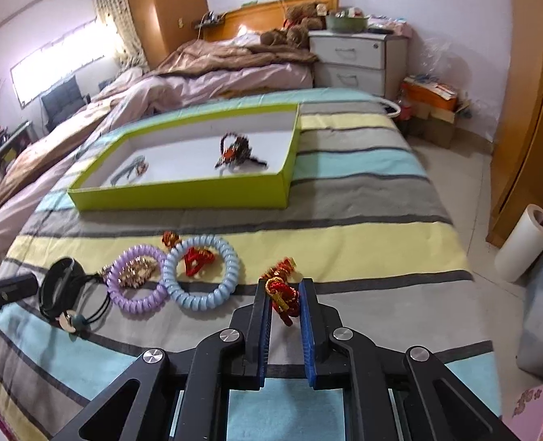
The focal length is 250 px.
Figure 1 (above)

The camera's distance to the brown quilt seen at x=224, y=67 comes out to 95 centimeters.
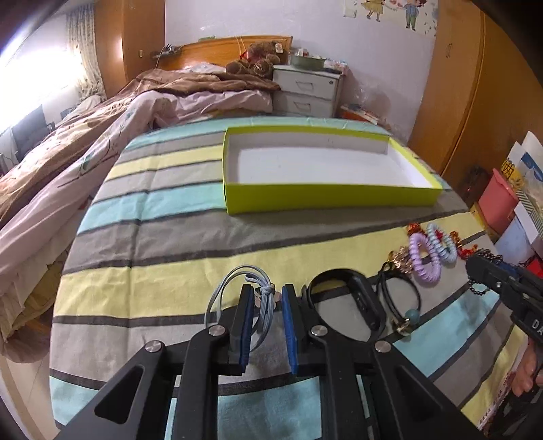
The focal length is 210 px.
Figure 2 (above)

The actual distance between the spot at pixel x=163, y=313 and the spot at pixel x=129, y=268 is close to 5 centimeters.
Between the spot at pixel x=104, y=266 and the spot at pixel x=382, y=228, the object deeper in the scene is the spot at pixel x=382, y=228.
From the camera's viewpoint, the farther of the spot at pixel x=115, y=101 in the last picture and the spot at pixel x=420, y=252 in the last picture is the spot at pixel x=115, y=101 in the last picture.
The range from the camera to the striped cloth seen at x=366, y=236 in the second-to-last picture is 16 centimeters.
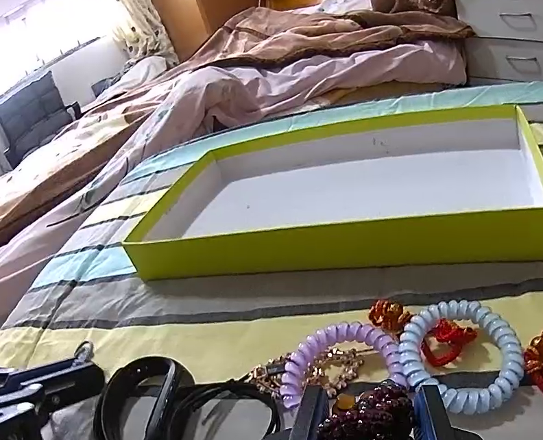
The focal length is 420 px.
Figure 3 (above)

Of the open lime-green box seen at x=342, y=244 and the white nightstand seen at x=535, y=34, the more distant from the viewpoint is the white nightstand.
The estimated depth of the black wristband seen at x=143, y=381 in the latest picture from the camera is 22 centimeters.
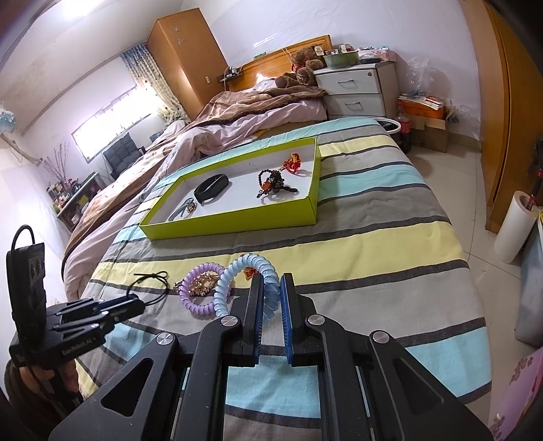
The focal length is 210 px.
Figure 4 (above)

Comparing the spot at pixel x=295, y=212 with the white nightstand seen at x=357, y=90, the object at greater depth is the white nightstand seen at x=357, y=90.
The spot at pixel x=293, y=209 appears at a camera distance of 20 centimeters.
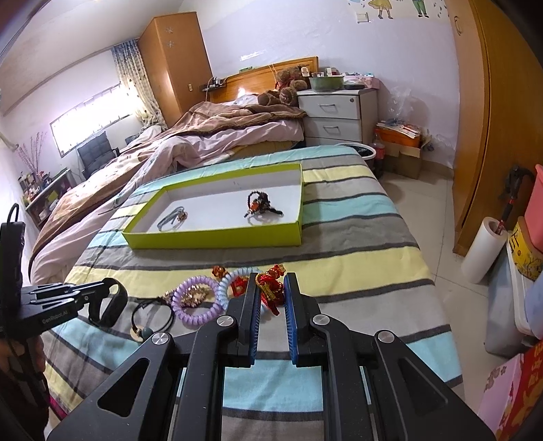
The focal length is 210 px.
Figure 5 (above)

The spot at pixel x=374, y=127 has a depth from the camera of 119 centimeters.
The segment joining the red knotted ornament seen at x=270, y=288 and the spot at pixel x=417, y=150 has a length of 137 centimeters.
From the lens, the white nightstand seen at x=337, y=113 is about 105 centimeters away.
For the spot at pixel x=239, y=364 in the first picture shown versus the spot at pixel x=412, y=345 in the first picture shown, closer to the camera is the spot at pixel x=239, y=364 in the first picture shown.
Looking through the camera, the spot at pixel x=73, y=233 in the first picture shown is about 23 centimeters away.
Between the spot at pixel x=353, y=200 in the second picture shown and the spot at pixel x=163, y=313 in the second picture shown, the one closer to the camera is the spot at pixel x=163, y=313 in the second picture shown.
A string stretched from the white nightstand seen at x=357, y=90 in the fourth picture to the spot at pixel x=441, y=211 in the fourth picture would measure 108 centimeters.
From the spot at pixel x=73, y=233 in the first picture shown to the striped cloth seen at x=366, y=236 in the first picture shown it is 31 centimeters.
